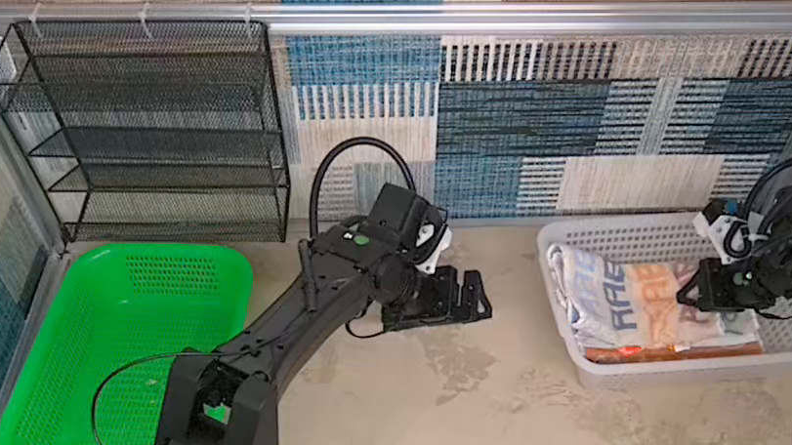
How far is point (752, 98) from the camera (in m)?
1.095
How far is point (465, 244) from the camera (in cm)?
120.8
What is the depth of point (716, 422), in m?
0.997
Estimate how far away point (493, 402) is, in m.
1.017
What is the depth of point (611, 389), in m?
1.033
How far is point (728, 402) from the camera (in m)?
1.018
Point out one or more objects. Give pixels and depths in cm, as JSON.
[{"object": "black wire mesh shelf", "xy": [205, 156], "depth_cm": 115.6}]
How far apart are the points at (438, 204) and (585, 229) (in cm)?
26.6
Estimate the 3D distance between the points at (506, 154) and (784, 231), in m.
0.471
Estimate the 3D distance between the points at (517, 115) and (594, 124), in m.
0.123
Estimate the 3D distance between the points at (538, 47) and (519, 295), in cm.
36.3
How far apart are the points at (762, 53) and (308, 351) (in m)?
0.796
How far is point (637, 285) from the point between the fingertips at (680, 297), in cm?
6.0
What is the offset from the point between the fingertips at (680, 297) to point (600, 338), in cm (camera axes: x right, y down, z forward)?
-12.5, 5.5, -4.5
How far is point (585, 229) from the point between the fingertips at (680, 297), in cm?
16.2
